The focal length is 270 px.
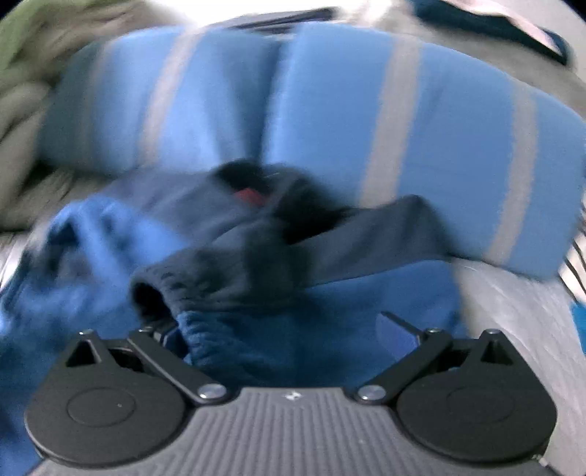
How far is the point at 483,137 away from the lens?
0.972 feet

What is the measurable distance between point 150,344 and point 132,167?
1.545 ft

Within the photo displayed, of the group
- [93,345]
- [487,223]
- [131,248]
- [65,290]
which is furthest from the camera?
[487,223]

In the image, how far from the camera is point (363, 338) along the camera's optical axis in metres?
0.225

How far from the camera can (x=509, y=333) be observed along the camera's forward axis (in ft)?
0.786

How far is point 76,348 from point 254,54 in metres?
0.465

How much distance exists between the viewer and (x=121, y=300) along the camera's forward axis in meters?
0.218

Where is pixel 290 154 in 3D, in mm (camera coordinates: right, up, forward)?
(-2, 143, 391)

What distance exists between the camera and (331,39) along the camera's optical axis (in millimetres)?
329

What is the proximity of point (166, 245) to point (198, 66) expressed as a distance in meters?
0.315

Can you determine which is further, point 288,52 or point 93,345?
point 288,52

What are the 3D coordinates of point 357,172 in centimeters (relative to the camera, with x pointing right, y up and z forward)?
(9.2, 10.9, 36.5)

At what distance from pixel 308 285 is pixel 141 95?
43.7cm

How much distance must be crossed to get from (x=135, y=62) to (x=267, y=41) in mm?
253

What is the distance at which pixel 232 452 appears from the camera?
1.51 inches

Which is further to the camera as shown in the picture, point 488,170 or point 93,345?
point 488,170

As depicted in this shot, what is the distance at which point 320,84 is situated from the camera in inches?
13.64

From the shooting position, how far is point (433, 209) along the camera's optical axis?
1.148 ft

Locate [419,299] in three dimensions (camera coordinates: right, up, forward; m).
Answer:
(0.124, -0.048, 0.241)

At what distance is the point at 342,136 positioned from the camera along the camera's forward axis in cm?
35.7

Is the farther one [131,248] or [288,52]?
[288,52]

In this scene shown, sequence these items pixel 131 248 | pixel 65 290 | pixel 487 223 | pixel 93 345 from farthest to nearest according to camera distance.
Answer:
1. pixel 487 223
2. pixel 131 248
3. pixel 65 290
4. pixel 93 345

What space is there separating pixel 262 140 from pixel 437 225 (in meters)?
0.293
